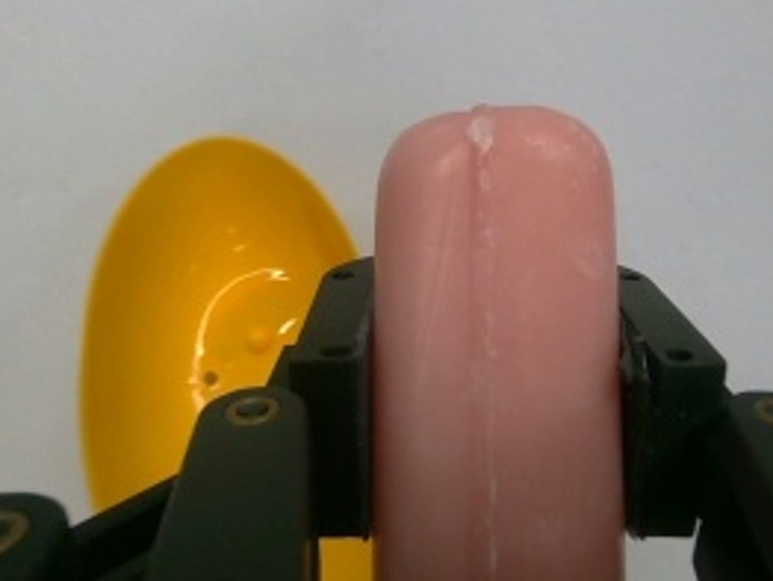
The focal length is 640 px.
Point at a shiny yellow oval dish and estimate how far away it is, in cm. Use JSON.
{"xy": [187, 328], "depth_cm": 17.5}
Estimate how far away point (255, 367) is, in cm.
18.0
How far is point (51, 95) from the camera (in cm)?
22.4
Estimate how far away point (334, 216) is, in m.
0.157
